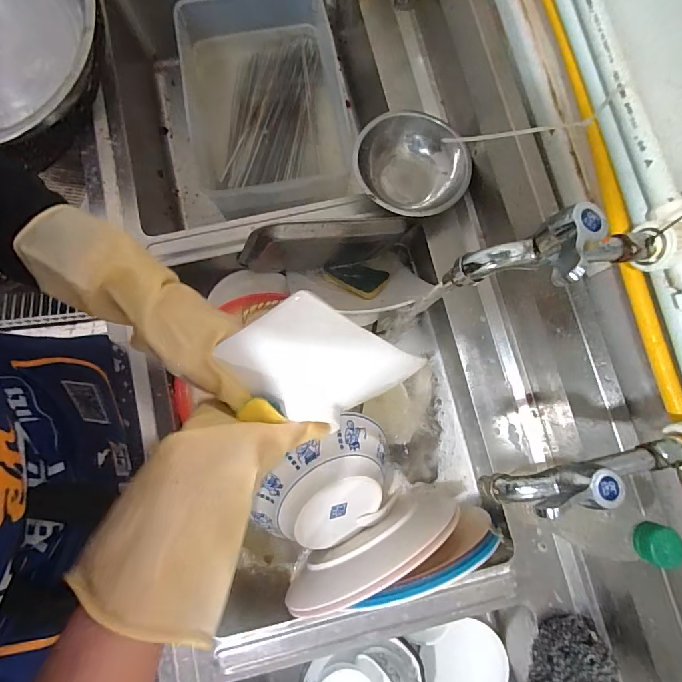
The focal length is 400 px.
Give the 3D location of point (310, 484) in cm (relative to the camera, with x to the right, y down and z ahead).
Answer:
(-3.9, 18.5, 51.0)

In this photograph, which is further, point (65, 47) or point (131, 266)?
point (65, 47)

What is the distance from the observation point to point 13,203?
0.330 meters

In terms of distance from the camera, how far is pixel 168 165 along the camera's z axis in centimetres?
77.9

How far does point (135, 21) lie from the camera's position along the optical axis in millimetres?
753

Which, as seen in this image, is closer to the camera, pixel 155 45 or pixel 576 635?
pixel 576 635

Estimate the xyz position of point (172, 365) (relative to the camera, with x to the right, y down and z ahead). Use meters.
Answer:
(-0.144, 0.021, 0.339)

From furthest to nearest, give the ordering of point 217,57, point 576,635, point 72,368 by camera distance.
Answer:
point 217,57 > point 576,635 > point 72,368

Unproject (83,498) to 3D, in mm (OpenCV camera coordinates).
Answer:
(-222, 136, 342)

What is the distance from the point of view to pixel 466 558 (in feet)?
1.527

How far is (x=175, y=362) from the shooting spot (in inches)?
13.32

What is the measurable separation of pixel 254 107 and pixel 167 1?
0.219 metres

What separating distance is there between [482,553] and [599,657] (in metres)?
0.176

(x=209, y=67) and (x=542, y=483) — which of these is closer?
(x=542, y=483)

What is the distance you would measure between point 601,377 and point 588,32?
0.333m

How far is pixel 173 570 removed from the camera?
259mm

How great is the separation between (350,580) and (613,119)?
54.6 cm

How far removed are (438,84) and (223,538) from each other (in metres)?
0.684

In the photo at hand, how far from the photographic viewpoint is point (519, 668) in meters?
0.627

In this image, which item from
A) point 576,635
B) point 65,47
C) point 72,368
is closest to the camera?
point 72,368

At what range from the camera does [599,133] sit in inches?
14.60

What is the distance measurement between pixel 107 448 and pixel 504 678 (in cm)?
73.8

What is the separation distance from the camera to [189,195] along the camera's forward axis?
0.804 meters
